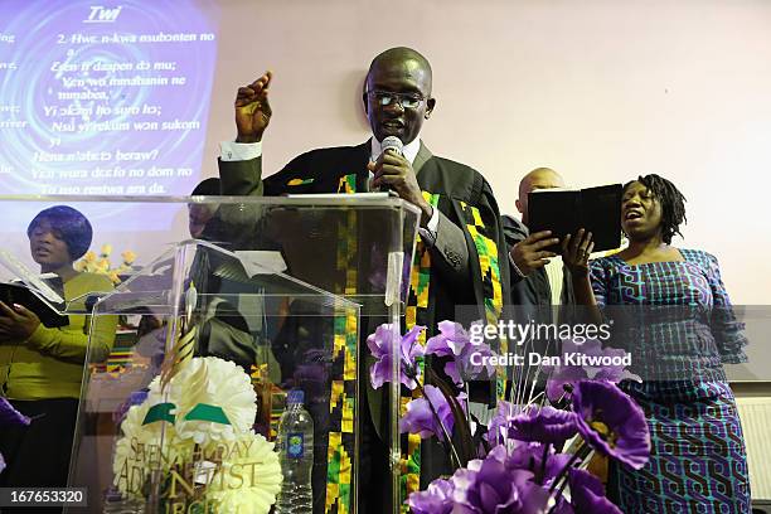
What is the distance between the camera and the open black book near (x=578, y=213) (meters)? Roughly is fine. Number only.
2.8

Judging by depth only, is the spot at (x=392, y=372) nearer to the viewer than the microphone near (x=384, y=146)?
yes

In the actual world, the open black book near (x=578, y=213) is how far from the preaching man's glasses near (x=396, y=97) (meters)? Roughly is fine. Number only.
0.6

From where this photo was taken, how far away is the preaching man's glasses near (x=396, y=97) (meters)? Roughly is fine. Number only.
2.7

